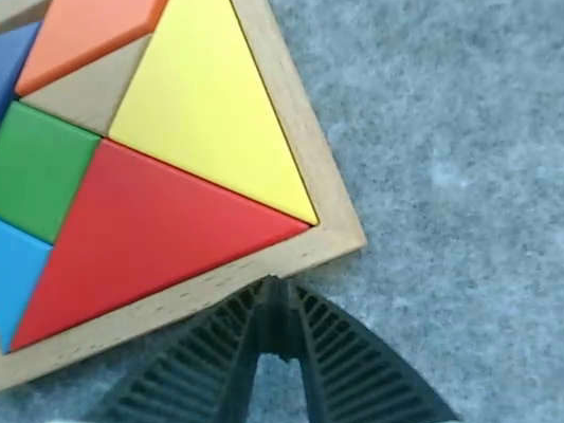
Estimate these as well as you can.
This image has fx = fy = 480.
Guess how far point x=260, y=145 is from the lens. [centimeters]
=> about 13.5 cm
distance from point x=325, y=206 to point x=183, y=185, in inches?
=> about 1.6 in
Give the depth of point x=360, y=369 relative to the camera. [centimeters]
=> about 9.0 cm
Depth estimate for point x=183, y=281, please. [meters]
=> about 0.139 m
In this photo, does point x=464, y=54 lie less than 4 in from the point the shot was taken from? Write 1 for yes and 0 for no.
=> 0
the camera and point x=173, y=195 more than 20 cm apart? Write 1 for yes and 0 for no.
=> 0
